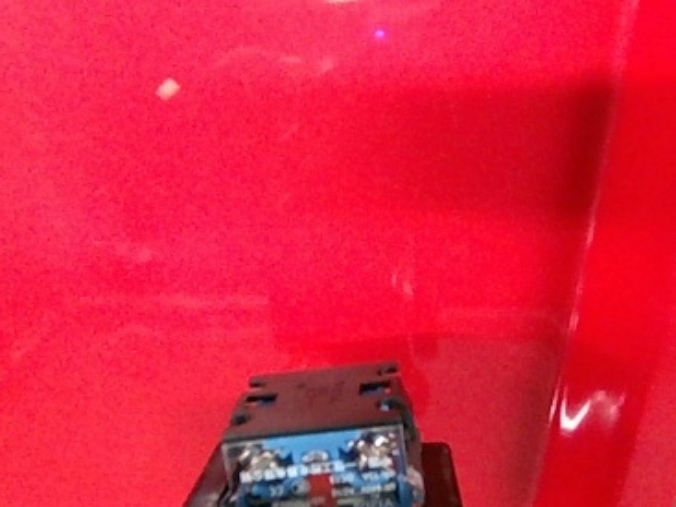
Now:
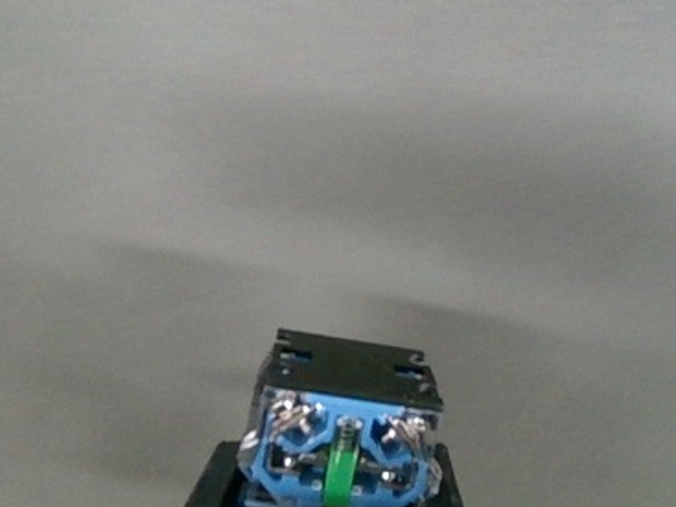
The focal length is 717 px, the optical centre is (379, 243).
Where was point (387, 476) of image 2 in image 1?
moved
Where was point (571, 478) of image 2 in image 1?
out of view
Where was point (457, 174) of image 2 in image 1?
out of view
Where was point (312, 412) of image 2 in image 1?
moved
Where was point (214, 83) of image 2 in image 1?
out of view
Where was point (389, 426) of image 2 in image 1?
moved
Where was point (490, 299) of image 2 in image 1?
out of view
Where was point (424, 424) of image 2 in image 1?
moved
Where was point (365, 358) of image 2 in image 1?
moved
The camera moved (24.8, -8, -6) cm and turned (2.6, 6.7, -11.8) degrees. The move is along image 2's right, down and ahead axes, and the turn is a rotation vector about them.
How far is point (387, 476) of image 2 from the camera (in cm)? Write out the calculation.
Same point in image 1: it moved, so can't triangulate
Depth by eye ≈ 12.4 cm
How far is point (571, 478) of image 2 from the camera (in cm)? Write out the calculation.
Same point in image 1: out of view, so can't triangulate
Depth by eye ≈ 23.1 cm
